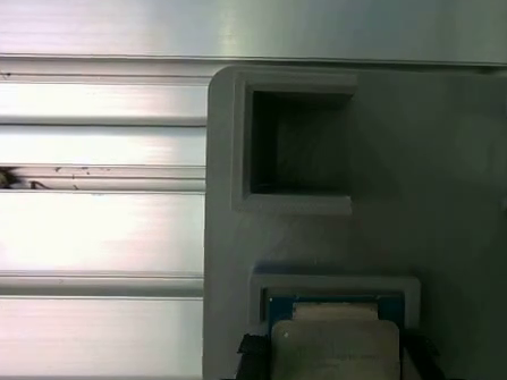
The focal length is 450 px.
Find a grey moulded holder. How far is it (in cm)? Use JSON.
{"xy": [292, 115], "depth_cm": 15.9}
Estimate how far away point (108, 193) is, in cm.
16.4
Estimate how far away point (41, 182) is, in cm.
16.6
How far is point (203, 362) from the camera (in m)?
0.163
